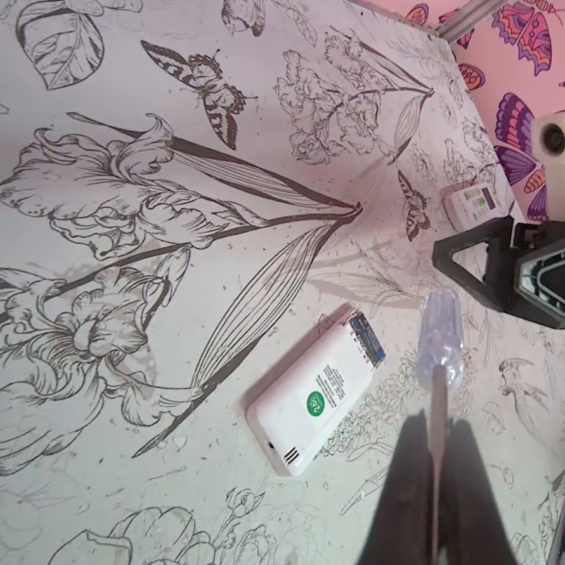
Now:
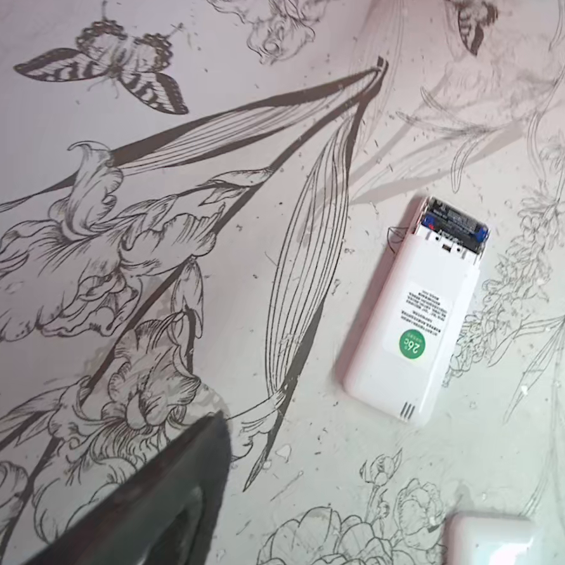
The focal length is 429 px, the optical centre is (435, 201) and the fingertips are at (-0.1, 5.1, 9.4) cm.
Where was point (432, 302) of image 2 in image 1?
[339, 381]
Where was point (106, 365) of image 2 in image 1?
[83, 281]
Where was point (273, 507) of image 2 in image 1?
[148, 487]
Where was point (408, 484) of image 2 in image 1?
[257, 527]
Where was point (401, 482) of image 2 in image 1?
[252, 522]
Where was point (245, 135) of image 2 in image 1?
[262, 190]
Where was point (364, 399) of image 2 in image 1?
[266, 427]
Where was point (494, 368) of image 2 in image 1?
[349, 464]
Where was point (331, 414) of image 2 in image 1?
[228, 430]
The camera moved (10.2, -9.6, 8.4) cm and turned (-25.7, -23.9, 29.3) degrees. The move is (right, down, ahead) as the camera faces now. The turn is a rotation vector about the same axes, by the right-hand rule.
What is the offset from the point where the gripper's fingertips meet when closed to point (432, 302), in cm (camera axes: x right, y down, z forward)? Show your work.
Match in image 1: (339, 381)
Lens distortion: small
With the camera's turn undone = (339, 381) rotated by (25.7, 23.9, -29.3) degrees = (564, 163)
Parallax in y = 163 - 302 = -139 px
Pixels from centre = 163 - 201 = -38 px
Depth = (focal length * move down - pixels from centre * move ahead) / parallax = (429 * (-9.6) - (-38) * 8.4) / (-139) = (-4118.4 - (-319.2)) / (-139) = -3799.2 / (-139) = 27.3 cm
Right of the camera ~ -0.2 cm
Down from the camera ~ 6.1 cm
From the fingertips = (right, down, depth) - fingertips = (-0.2, 6.1, 27.3) - (-0.1, 5.1, 9.4) = (-0.1, 1.0, 17.9) cm
Between the fingers? no
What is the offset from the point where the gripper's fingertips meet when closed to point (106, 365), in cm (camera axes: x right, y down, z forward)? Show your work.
Match in image 1: (83, 281)
Lens distortion: small
With the camera's turn undone = (83, 281) rotated by (25.7, 23.9, -29.3) degrees = (340, 183)
Parallax in x = 340 - 106 = 234 px
Pixels from centre = 340 - 435 = -95 px
Depth = (focal length * move right - pixels from centre * move ahead) / parallax = (429 * 10.2 - (-95) * 8.4) / 234 = (4375.8 - (-798)) / 234 = 5173.8 / 234 = 22.1 cm
Right of the camera ~ -16.9 cm
Down from the camera ~ 7.9 cm
From the fingertips = (right, down, depth) - fingertips = (-16.9, 7.9, 22.1) - (-0.1, 5.1, 9.4) = (-16.8, 2.8, 12.7) cm
Between the fingers? no
